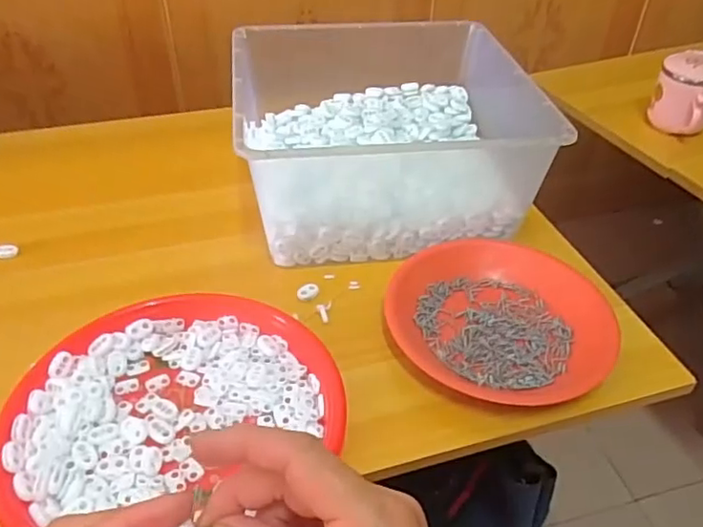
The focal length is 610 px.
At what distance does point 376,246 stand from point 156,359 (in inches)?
8.99

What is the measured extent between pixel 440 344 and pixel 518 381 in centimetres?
7.2

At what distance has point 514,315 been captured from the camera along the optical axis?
55.1cm

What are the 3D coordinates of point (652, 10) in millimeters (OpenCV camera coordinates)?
(551, -462, 1111)

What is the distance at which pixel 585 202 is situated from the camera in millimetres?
1523

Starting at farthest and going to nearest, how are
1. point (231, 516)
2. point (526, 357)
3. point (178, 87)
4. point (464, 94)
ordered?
1. point (178, 87)
2. point (464, 94)
3. point (526, 357)
4. point (231, 516)

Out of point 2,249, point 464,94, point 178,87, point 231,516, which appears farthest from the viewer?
point 178,87

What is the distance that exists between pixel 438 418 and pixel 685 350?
92.7 centimetres

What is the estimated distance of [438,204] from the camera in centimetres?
60.3

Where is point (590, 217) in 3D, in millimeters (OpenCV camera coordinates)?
(599, -116, 1521)

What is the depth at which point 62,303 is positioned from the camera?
1.906 ft

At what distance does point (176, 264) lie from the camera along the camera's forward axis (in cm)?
63.9

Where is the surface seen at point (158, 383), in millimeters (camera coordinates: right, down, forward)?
(-153, 95, 483)

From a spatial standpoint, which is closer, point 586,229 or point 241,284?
point 241,284

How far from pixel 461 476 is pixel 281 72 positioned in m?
0.57

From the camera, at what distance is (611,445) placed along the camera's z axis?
1.01m

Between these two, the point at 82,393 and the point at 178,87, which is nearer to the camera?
the point at 82,393

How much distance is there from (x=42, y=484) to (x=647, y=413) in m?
0.97

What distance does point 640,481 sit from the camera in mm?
1006

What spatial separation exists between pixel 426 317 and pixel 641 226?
1.10 meters

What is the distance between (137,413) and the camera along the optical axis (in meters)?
0.46

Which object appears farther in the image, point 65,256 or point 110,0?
point 110,0

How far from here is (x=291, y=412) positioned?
0.46m
